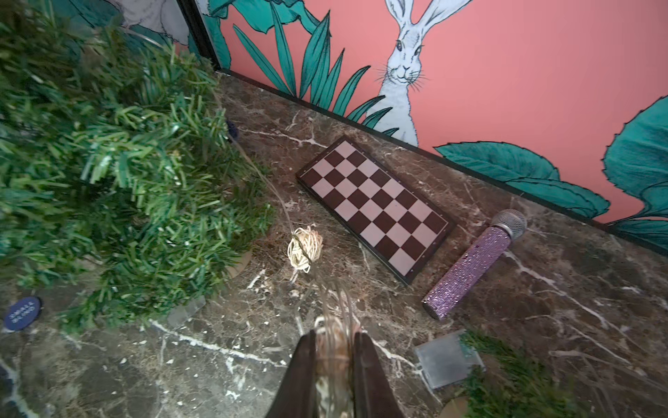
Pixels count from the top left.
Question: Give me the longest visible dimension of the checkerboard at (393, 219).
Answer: 11.0 inches

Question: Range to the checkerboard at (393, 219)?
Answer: 16.5 inches

